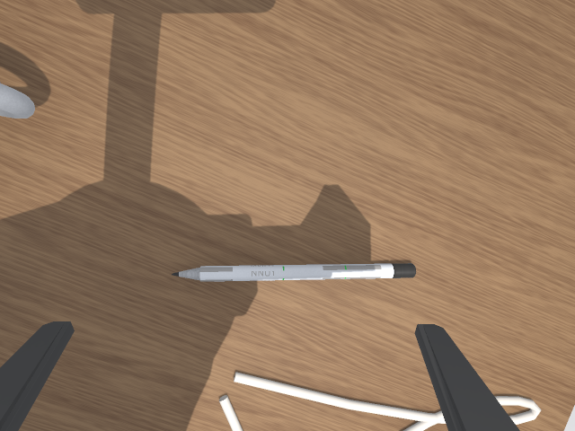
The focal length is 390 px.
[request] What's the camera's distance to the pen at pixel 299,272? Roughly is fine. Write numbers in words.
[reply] twenty-two centimetres
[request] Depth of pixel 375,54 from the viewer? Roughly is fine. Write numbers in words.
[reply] twenty-three centimetres
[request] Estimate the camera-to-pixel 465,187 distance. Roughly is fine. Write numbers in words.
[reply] twenty-four centimetres
